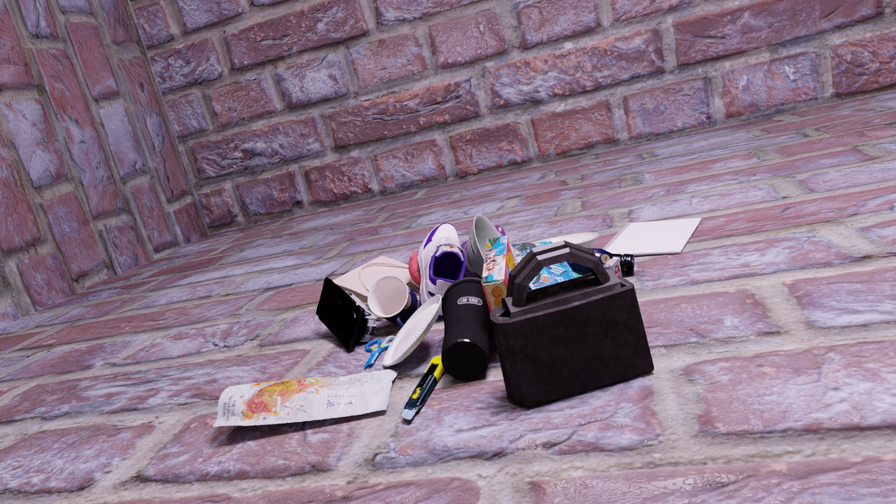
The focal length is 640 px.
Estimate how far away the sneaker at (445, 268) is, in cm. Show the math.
Opposite edges: (439, 224), (442, 296)
Physical size across the line of sight ~ 14.8 cm
Apparent size = sqrt((442 - 439)**2 + (296 - 224)**2) = 72 px
Distance = focal length * physical size / apparent size = 640 * 14.8 / 72 = 131.6 cm
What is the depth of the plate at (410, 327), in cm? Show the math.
Opposite edges: (441, 295), (384, 366)
Physical size across the line of sight ~ 16.0 cm
Apparent size = sqrt((441 - 384)**2 + (366 - 295)**2) = 91 px
Distance = focal length * physical size / apparent size = 640 * 16.0 / 91 = 112.5 cm
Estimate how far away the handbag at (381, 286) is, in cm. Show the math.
Opposite edges: (343, 274), (404, 323)
Physical size across the line of sight ~ 17.6 cm
Apparent size = sqrt((404 - 343)**2 + (323 - 274)**2) = 78 px
Distance = focal length * physical size / apparent size = 640 * 17.6 / 78 = 144.4 cm
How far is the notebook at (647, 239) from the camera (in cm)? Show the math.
Opposite edges: (605, 248), (701, 219)
Physical size across the line of sight ~ 22.9 cm
Apparent size = sqrt((701 - 605)**2 + (248 - 219)**2) = 100 px
Distance = focal length * physical size / apparent size = 640 * 22.9 / 100 = 146.6 cm
